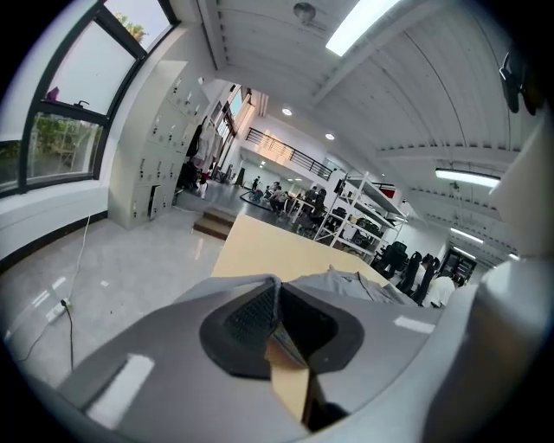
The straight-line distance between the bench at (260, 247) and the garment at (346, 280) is 0.35 metres.
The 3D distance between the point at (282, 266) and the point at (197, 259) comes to 1.26 metres.
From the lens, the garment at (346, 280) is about 0.44 metres away.
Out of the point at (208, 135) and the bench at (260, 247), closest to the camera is the bench at (260, 247).
